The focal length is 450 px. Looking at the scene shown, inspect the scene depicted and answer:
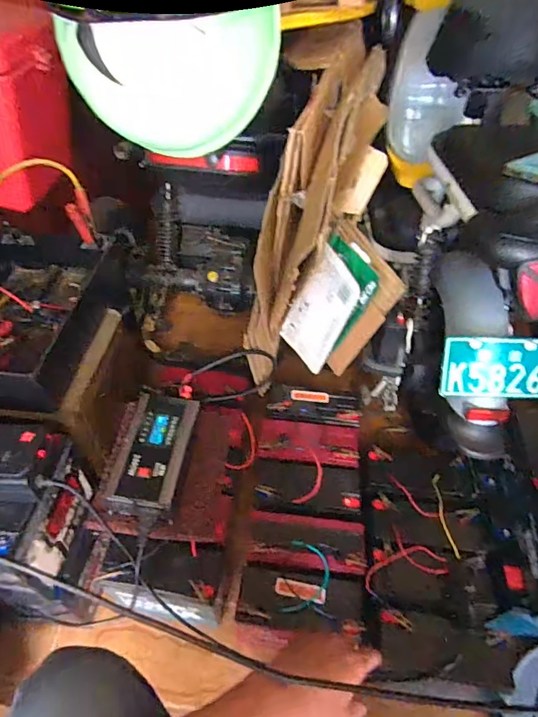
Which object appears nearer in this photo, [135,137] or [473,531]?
[135,137]

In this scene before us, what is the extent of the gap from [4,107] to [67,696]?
0.713 metres

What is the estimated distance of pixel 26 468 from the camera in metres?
0.550

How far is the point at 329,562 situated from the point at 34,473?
1.419 feet

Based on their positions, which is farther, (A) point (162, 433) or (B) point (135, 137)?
(A) point (162, 433)

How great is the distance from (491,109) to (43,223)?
0.883 m

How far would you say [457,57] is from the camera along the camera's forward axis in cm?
82.0

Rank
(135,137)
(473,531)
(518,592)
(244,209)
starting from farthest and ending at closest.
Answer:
(244,209)
(473,531)
(518,592)
(135,137)

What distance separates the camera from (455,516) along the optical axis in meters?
0.769

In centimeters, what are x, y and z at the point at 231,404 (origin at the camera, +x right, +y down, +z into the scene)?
(-7.1, 8.8, 86.9)

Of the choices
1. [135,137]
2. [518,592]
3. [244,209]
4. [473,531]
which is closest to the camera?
[135,137]

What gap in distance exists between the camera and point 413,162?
1032 mm

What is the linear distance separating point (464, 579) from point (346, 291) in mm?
469

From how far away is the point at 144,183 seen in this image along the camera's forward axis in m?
1.022

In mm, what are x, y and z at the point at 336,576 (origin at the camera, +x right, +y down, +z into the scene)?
(100, 323, 674)

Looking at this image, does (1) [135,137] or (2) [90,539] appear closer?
(1) [135,137]

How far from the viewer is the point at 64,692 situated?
1.309 feet

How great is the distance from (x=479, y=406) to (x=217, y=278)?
0.623 meters

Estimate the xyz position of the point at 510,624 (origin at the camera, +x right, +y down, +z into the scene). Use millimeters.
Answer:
(345, 379, 649)

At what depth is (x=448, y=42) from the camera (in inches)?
32.38

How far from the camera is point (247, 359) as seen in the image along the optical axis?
32.66 inches

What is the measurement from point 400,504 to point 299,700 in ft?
1.217

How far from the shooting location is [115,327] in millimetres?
766
